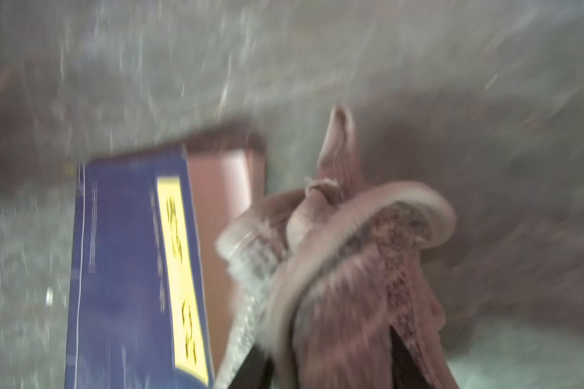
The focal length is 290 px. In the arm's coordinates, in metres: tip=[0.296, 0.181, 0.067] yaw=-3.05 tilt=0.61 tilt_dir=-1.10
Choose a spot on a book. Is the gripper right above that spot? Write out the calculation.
Book: pixel (150, 289)
Spot straight below the gripper: (358, 296)
Gap right in the picture ~ -0.118 m
Gap up in the picture ~ -0.001 m
Picture right, in the arm's axes = (cos(yaw), sin(yaw)) = (cos(-3.05), sin(-3.05)) = (-0.996, -0.091)
Picture up, in the arm's axes = (-sin(yaw), cos(yaw)) = (0.091, -0.996)
Move = gap right * picture right + gap up * picture up = -0.118 * (-0.996, -0.091) + (-0.001) * (0.091, -0.996) = (0.117, 0.012) m
New position = tip + move = (0.296, 0.181) + (0.117, 0.012) = (0.413, 0.193) m
Distance to move = sqrt(0.117**2 + 0.012**2) = 0.118 m
Lined up (within 0.02 m)? 0.118 >= 0.02, so no
